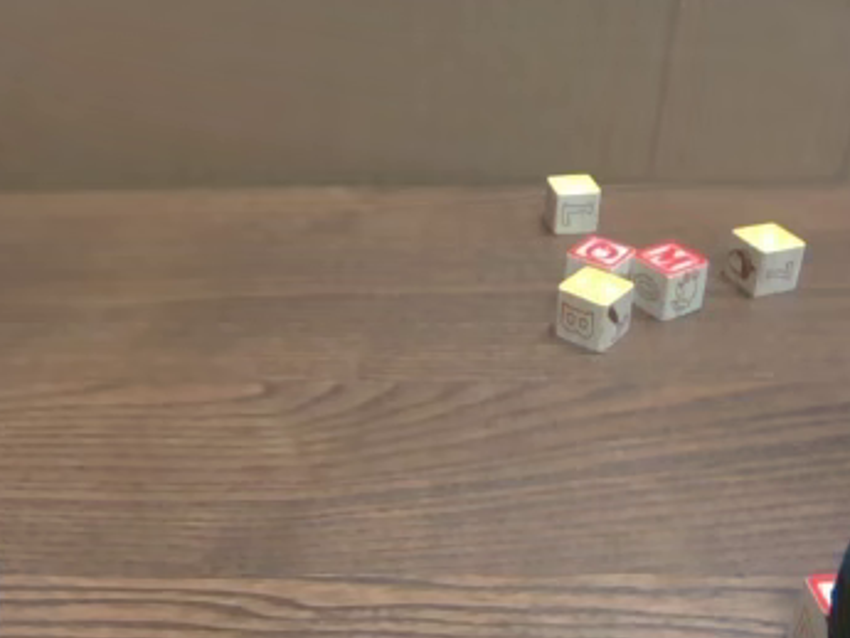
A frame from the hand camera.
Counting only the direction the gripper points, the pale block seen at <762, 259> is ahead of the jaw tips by 14 in.
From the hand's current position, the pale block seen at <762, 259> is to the right.
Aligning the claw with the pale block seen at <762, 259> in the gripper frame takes 8 in to the right and 4 in down.
